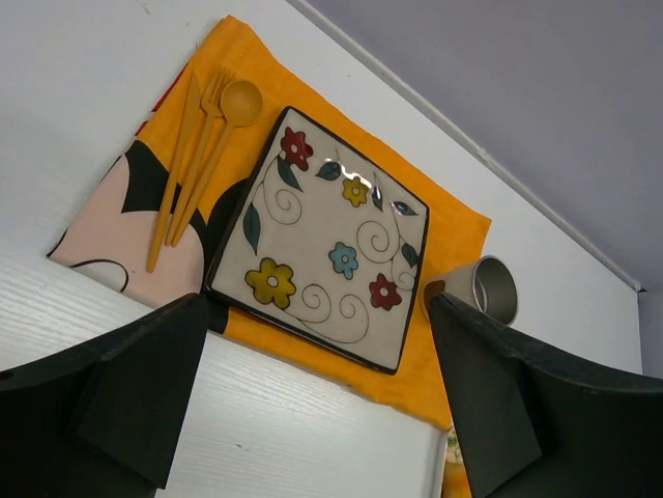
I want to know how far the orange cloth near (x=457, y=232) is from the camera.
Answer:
Around 52.7 cm.
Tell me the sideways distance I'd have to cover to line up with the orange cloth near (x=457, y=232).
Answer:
Right: 16.7 cm.
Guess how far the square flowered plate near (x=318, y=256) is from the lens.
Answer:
Around 39.3 cm.
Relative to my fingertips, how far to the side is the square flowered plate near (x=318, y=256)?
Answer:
Left: 0.9 cm.
